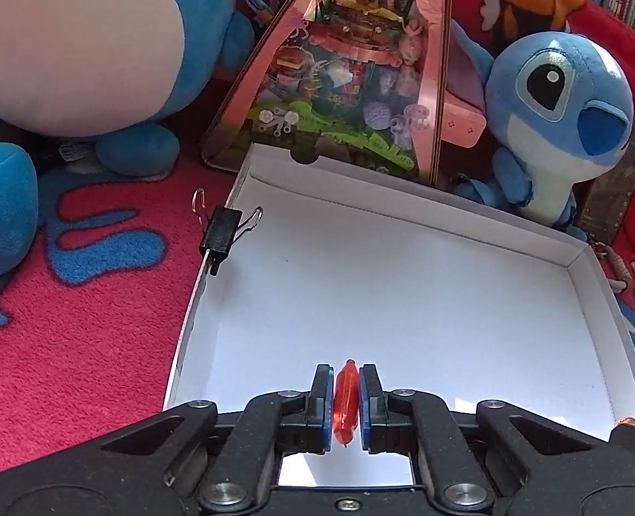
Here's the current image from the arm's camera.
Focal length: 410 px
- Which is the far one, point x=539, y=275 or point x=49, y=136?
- point x=539, y=275
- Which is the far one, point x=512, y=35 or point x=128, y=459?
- point x=512, y=35
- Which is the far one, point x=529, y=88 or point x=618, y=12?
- point x=618, y=12
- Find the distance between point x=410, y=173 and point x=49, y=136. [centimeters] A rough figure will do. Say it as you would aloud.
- twenty-seven centimetres
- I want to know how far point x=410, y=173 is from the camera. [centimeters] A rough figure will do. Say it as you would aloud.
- thirty centimetres
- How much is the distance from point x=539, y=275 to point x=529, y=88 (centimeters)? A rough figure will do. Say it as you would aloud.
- sixteen centimetres
